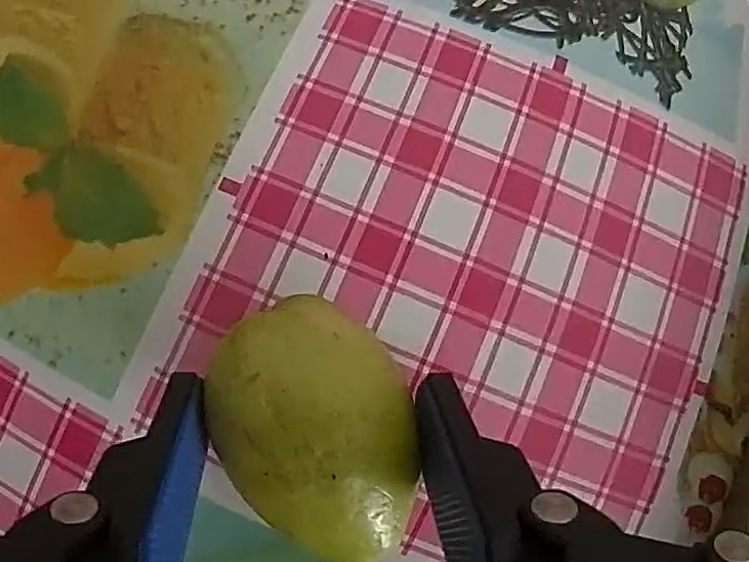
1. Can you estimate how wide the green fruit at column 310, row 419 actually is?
3.6 centimeters.
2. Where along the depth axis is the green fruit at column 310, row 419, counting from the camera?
10.2 centimeters.
